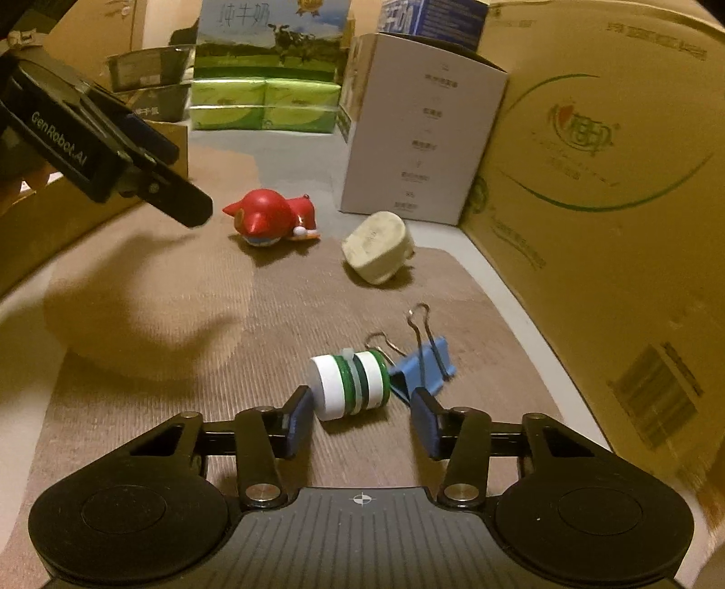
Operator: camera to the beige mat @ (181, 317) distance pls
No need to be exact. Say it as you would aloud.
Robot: nineteen centimetres
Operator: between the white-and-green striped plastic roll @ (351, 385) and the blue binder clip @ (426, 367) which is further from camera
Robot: the blue binder clip
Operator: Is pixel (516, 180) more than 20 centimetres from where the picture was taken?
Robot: yes
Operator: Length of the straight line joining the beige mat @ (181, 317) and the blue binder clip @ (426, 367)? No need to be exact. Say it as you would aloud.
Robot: fifteen centimetres
